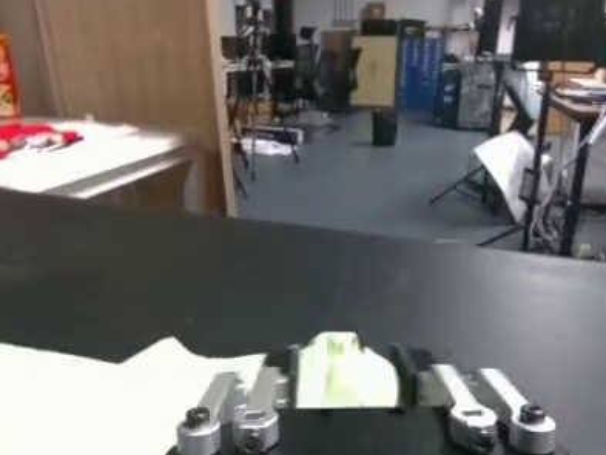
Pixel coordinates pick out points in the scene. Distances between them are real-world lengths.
Q1. Compute the norm of the vector from point column 537, row 37 to point column 455, row 229. Round it.
A1. 1.2 m

Q2. Compute the norm of the vector from point column 378, row 304 to point column 500, row 198. Round it.
A2. 3.1 m

Q3. Compute the norm of the vector from point column 366, row 165 to point column 434, row 151. Round it.
A3. 0.9 m

Q4. Taking 7 m as the threshold, is point column 434, row 151 beyond it from the camera?
A4. no

